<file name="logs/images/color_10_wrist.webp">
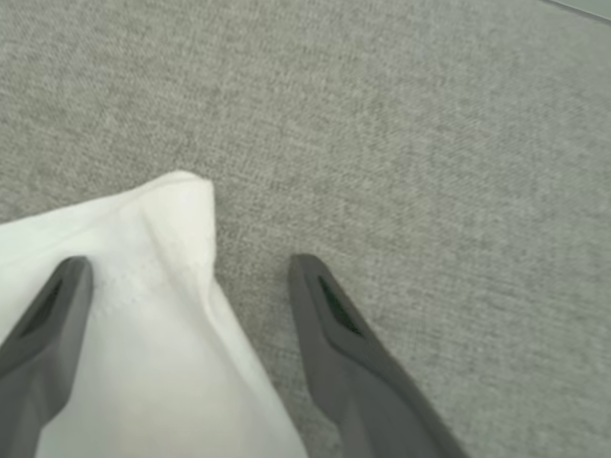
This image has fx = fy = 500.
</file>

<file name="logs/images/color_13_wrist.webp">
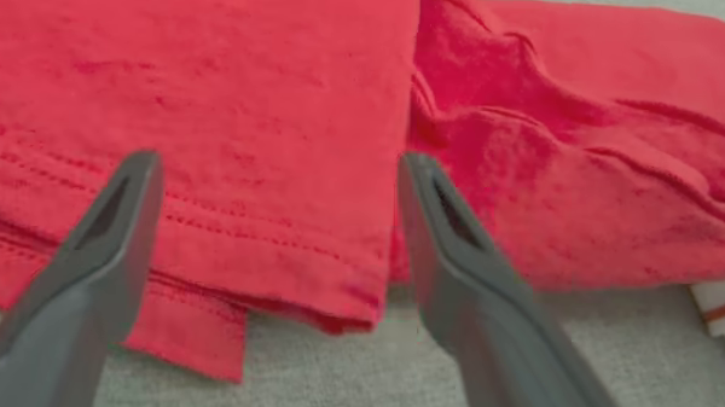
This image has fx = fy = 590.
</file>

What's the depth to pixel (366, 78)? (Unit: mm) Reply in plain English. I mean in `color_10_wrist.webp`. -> Close to 138 mm.
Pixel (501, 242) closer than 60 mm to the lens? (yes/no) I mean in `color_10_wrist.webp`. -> No
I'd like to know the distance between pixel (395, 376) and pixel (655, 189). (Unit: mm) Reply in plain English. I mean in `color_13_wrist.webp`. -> About 79 mm apart.
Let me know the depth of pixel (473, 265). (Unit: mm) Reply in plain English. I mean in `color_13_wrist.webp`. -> Looks like 85 mm.
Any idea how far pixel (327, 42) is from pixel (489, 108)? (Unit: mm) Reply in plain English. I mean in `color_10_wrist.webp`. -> ~46 mm
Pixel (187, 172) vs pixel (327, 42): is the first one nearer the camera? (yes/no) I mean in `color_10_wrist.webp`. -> Yes
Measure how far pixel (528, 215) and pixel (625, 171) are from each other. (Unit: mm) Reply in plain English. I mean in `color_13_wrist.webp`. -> I get 26 mm.
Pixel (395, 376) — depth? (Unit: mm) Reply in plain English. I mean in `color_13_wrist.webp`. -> It's about 157 mm away.
